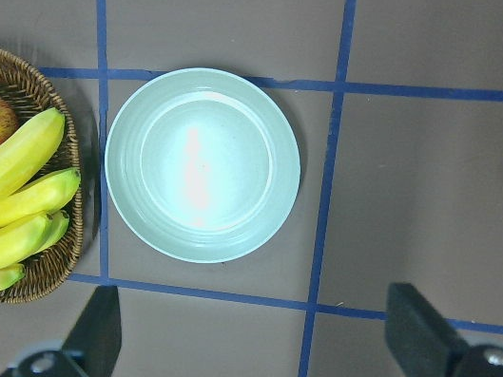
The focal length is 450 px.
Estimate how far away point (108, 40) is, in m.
0.446
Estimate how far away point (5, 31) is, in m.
0.460
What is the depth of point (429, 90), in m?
0.413
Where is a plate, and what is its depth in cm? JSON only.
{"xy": [203, 156], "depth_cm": 45.4}
